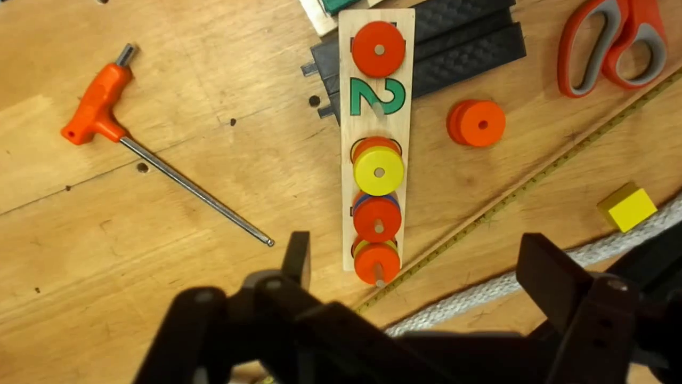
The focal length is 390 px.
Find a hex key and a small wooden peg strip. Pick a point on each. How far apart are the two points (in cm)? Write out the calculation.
Hex key: pixel (104, 106), depth ≈ 30.6 cm
Small wooden peg strip: pixel (347, 122), depth ≈ 29.7 cm
Gap in the image plane ≈ 19.0 cm
Depth gap = 30.6 - 29.7 = 0.9 cm
Total distance = √(gap in the image plane² + depth gap²) = √(19.0² + 0.9²) = 19.0 cm
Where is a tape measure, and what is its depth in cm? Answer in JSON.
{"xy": [479, 218], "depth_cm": 33.9}
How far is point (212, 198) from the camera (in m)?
0.342
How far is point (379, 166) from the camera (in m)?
0.281
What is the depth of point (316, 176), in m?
0.341
